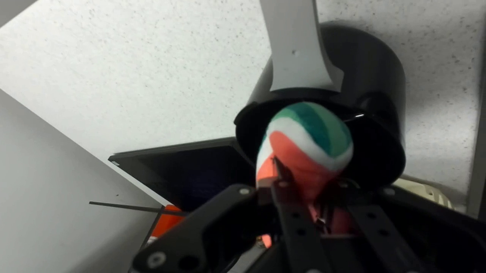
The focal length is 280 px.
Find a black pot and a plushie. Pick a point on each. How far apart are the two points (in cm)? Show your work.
Black pot: at (362, 62), depth ≈ 16.7 cm
Plushie: at (303, 145), depth ≈ 12.5 cm
Offset in the image plane ≈ 6.6 cm
Depth offset = 16.7 - 12.5 = 4.2 cm
Total distance = √(offset in the image plane² + depth offset²) = √(6.6² + 4.2²) = 7.8 cm
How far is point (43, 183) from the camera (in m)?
0.626
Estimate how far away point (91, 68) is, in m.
0.357
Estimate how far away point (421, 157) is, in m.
0.276
